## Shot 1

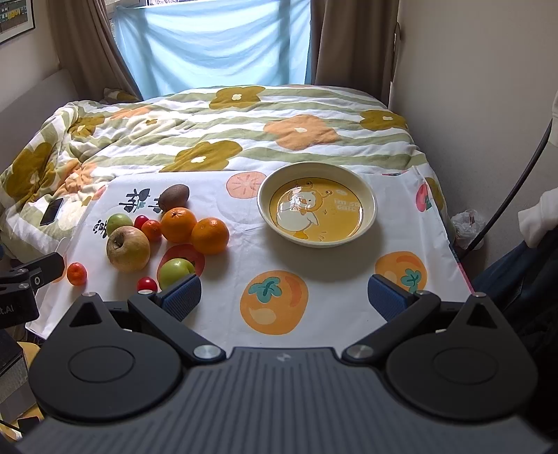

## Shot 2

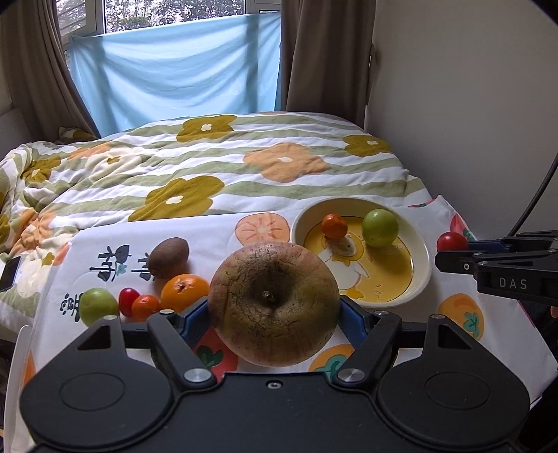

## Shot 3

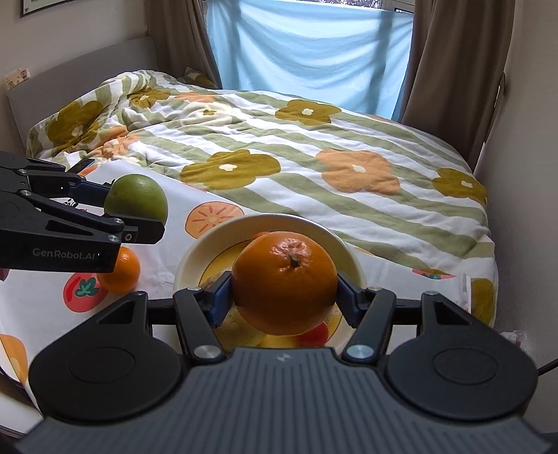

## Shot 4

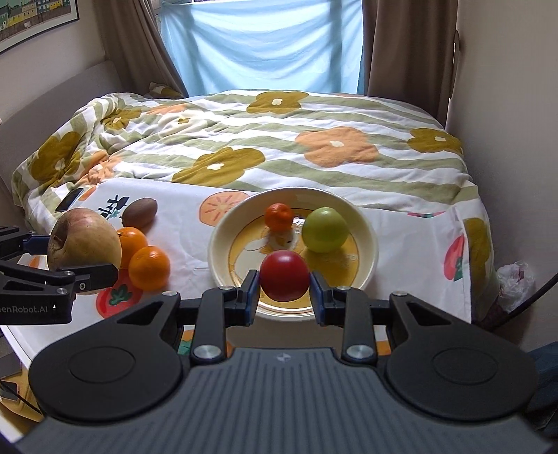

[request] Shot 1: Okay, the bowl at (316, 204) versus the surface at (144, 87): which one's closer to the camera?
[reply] The bowl at (316, 204).
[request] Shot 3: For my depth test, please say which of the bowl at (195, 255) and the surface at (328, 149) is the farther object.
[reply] The surface at (328, 149).
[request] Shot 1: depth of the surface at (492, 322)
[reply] 59mm.
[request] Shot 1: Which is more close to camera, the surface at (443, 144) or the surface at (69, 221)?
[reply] The surface at (69, 221).
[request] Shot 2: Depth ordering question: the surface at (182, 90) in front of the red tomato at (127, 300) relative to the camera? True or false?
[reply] False.
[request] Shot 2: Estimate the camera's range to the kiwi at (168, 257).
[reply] 305mm.
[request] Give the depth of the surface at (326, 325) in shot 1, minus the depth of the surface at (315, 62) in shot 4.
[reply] -1046mm.
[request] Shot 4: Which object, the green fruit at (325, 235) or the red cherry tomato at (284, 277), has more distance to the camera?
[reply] The green fruit.
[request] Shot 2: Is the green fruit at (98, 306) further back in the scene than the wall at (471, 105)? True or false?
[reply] False.
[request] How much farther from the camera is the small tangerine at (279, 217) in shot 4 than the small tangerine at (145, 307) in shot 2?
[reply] 76mm.
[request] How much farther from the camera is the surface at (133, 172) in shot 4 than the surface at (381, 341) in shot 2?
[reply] 788mm.
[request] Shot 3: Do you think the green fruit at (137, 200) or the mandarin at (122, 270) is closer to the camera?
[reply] The green fruit.
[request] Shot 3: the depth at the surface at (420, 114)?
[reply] 1147mm.
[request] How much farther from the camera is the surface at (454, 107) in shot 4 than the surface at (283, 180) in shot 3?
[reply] 318mm.
